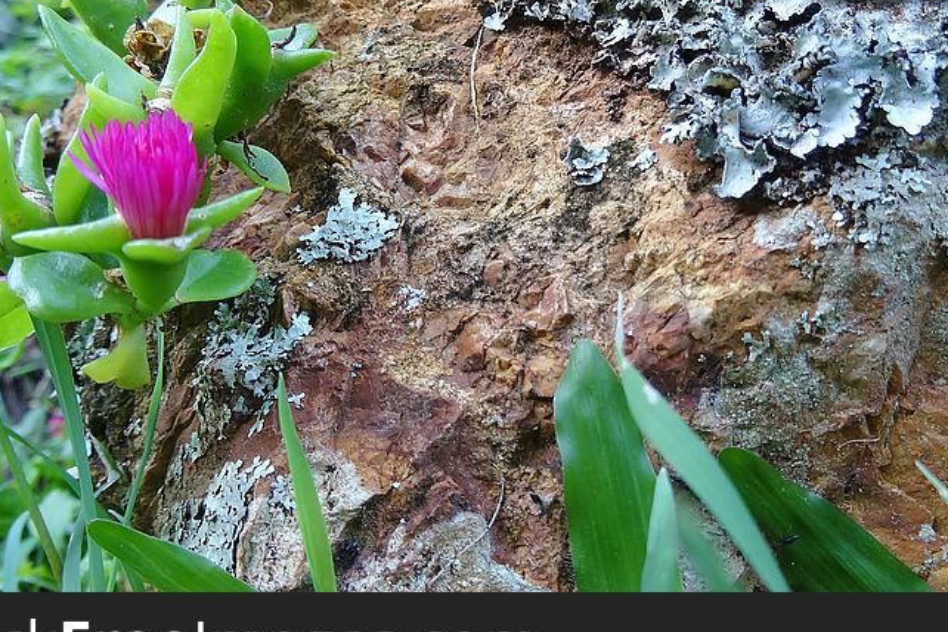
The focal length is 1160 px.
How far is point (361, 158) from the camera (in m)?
0.180
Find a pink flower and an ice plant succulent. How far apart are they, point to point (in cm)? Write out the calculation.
Pink flower: pixel (146, 172), depth ≈ 13.1 cm
Ice plant succulent: pixel (133, 241), depth ≈ 13.4 cm
Offset in the image plane ≈ 0.8 cm
Depth offset = 13.4 − 13.1 = 0.3 cm
Total distance = √(offset in the image plane² + depth offset²) = √(0.8² + 0.3²) = 0.9 cm
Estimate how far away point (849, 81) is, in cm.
15.6
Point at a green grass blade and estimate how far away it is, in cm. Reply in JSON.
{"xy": [74, 434], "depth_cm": 15.7}
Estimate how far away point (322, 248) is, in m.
0.171
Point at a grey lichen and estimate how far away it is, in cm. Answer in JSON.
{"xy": [244, 356], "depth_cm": 16.8}
